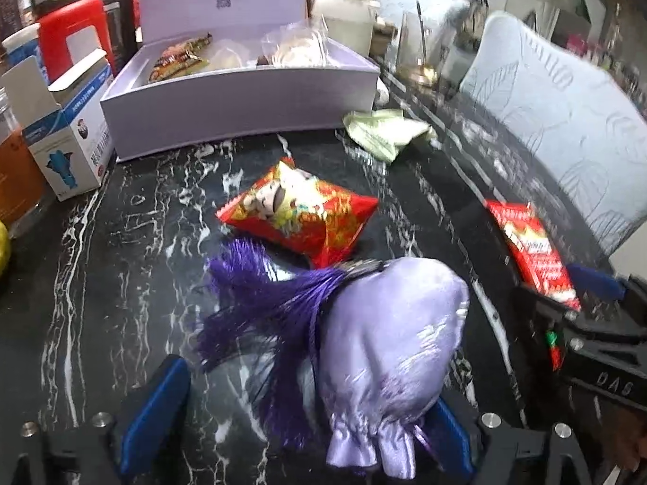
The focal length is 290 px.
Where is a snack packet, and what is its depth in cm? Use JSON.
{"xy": [314, 217], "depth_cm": 12.7}
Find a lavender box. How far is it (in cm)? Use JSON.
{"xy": [314, 98], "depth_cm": 19.6}
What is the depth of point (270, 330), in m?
0.127
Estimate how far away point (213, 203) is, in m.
0.168
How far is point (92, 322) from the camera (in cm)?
12.2
